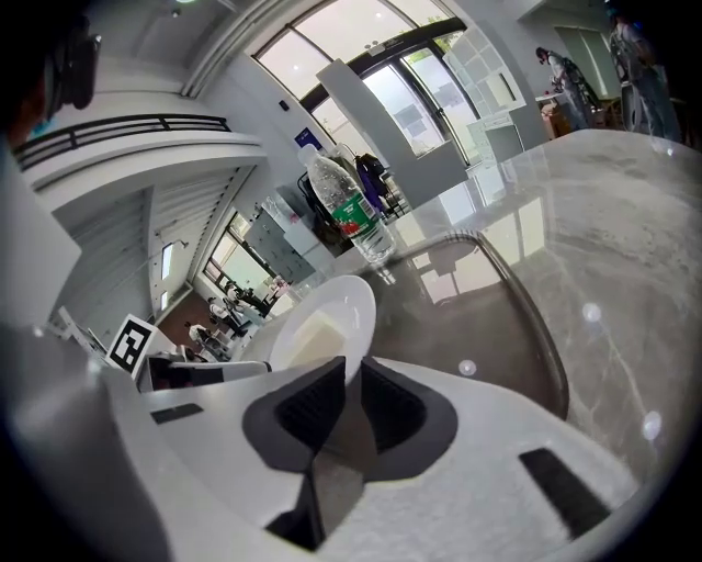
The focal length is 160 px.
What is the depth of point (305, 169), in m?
2.502
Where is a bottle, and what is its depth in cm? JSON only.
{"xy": [340, 193], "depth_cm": 23.4}
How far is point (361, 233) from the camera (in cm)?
25.9
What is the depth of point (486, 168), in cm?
190.2
